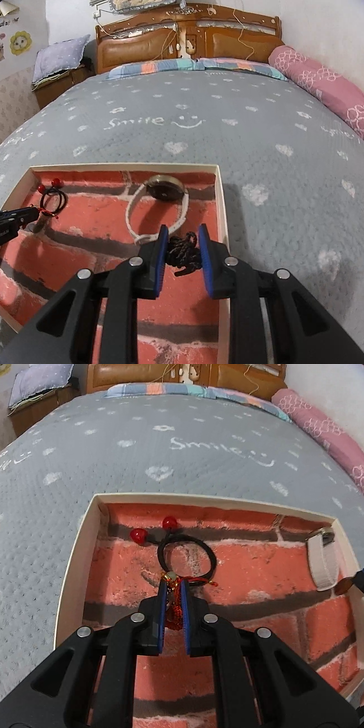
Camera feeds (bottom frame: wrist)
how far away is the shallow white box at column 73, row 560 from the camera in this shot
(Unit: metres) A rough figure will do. Its depth is about 0.11 m.
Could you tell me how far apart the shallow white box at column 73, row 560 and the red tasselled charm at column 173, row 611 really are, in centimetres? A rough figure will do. They're about 8 cm apart.
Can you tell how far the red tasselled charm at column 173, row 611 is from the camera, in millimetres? 105 mm from the camera.
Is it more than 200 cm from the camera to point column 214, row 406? No.
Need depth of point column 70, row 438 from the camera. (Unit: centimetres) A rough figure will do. Maybe 31 cm.
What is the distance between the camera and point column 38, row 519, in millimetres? Roughly 165 mm from the viewpoint.
